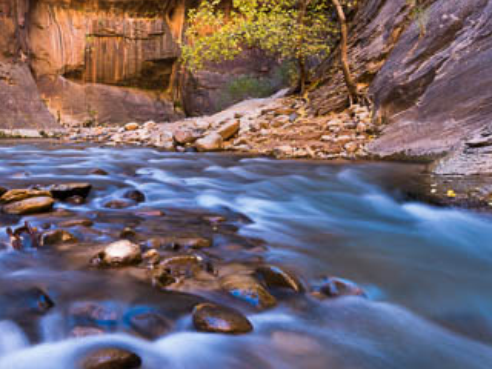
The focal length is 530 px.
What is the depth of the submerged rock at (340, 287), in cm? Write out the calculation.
Edge pixels: (310, 294), (362, 289)
Physical size: about 24.0 cm
Apparent size = sqrt((362 - 310)^2 + (294 - 289)^2) = 52 px
Depth = focal length * physical size / apparent size = 530 * 24.0 / 52 = 244.6 cm
